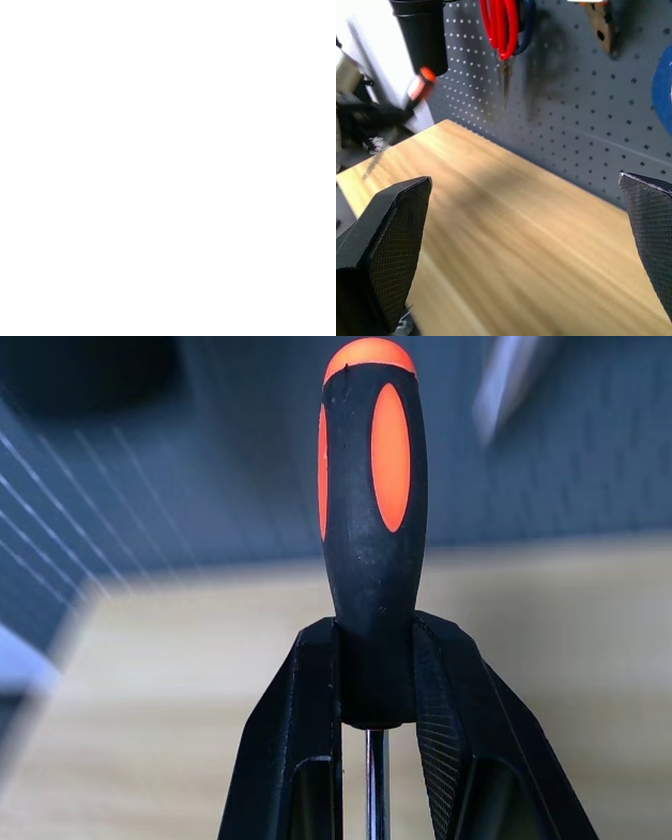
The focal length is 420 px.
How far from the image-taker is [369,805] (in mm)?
94

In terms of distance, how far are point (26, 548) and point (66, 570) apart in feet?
0.118

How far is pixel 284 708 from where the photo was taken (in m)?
0.068

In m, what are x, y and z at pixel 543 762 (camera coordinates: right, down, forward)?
(0.030, 0.025, 0.060)

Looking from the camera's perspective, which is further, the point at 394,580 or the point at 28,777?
the point at 28,777

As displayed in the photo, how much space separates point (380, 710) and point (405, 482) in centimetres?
4.8

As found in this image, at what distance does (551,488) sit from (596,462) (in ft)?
0.094

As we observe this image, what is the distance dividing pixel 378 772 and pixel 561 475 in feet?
0.813

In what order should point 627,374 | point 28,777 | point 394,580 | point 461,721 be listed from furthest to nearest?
1. point 28,777
2. point 627,374
3. point 394,580
4. point 461,721

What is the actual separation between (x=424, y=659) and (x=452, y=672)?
0.011 metres

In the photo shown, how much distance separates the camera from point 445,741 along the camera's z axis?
0.066 metres

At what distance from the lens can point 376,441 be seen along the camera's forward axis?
8.5 cm

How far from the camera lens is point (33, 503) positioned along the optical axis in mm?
328

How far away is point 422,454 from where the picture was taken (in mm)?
90

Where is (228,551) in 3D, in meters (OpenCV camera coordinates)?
(-0.089, -0.030, 0.345)

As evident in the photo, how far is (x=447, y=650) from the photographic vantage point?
7.6cm

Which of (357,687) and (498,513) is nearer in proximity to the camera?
(357,687)

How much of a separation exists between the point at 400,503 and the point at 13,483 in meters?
0.350

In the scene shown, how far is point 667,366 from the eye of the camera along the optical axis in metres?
0.215

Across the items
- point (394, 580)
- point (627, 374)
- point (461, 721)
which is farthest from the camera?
point (627, 374)

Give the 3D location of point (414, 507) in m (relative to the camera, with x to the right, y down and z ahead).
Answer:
(0.016, -0.017, 0.087)

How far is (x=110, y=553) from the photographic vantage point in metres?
0.358

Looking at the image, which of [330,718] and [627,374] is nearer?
[330,718]
